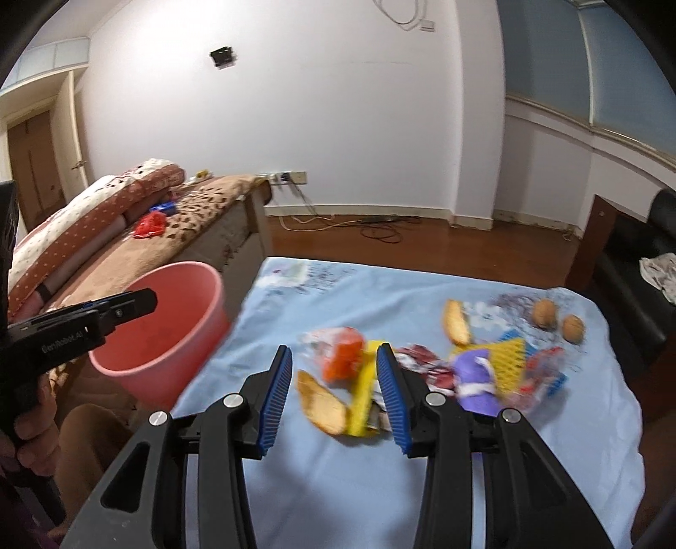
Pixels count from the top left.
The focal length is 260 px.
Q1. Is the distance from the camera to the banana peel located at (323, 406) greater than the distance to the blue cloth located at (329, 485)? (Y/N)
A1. Y

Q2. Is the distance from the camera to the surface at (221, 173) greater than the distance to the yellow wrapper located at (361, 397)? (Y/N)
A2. Y

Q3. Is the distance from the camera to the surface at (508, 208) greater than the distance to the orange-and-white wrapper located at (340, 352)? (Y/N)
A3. Y

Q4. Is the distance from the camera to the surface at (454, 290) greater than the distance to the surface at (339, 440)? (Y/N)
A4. Y

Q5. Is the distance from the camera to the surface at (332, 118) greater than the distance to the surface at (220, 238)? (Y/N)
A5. Y

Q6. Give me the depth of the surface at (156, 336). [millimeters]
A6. 387 millimetres

